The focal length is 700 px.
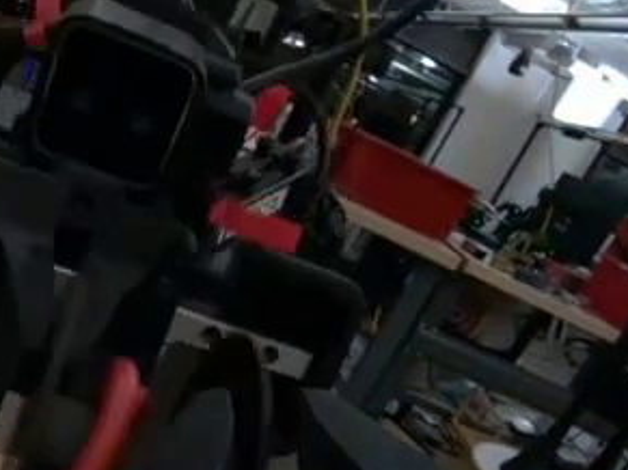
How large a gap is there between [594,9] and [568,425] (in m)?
3.530

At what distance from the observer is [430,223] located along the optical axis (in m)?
2.319

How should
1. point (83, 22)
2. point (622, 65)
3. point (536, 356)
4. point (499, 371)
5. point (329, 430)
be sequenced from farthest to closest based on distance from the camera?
1. point (622, 65)
2. point (536, 356)
3. point (499, 371)
4. point (83, 22)
5. point (329, 430)

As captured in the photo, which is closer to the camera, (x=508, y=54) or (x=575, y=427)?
(x=575, y=427)

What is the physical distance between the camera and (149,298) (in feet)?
0.629

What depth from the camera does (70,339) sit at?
14.2 cm

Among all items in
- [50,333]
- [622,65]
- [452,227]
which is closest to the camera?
[50,333]

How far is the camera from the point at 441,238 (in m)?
2.341

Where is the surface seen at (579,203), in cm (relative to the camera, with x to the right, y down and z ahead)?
(140.1, -15.5, 408.3)

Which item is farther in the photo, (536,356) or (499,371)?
(536,356)

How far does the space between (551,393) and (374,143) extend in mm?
1108

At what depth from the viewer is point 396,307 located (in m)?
2.476

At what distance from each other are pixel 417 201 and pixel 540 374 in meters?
0.887

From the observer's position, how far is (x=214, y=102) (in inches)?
8.76

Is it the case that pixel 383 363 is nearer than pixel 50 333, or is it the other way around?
pixel 50 333

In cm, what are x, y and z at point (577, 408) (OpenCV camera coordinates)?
(60.7, 41.1, 173.0)

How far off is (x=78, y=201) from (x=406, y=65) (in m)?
5.924

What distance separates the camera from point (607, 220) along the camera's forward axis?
408.0cm

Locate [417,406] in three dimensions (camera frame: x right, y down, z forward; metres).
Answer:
(0.375, 0.640, 2.656)

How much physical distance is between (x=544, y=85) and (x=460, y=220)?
11.955 feet

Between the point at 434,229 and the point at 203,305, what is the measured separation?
214.9cm

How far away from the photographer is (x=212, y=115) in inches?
8.76

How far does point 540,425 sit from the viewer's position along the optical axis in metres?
2.726
